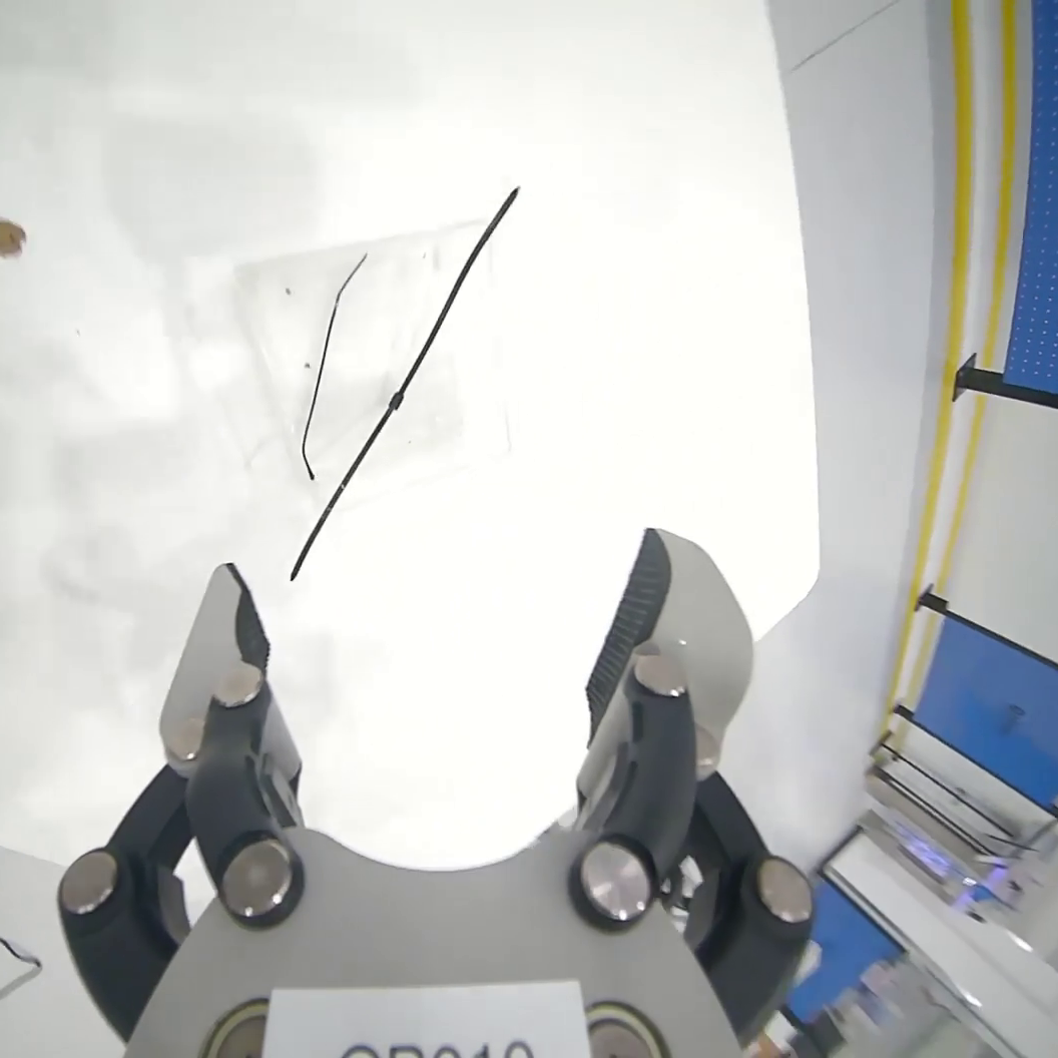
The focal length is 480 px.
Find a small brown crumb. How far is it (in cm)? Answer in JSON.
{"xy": [4, 240], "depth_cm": 14.7}
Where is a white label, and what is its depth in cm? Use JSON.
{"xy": [485, 1019], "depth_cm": 4.7}
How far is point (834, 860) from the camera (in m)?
3.641
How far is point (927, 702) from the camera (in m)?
2.947
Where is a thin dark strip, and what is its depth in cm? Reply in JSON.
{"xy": [512, 196], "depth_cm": 21.0}
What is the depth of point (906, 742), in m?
3.307
